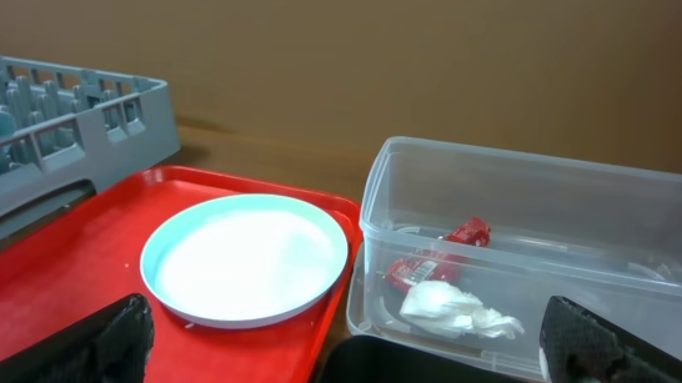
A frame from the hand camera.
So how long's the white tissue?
About 7.0 centimeters
